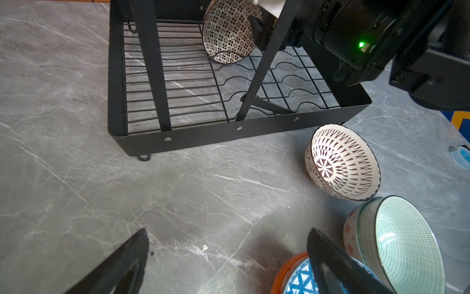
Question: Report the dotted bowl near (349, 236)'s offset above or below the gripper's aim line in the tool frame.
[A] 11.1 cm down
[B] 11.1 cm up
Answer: A

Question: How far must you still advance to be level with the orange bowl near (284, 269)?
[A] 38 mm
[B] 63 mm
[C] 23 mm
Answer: A

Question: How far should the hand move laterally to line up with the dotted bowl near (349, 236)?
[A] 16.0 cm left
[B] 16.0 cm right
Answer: B

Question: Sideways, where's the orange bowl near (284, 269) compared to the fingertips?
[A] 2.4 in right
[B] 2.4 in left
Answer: A

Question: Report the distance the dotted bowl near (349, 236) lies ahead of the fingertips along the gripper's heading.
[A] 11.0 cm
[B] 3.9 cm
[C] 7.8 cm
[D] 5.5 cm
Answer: C

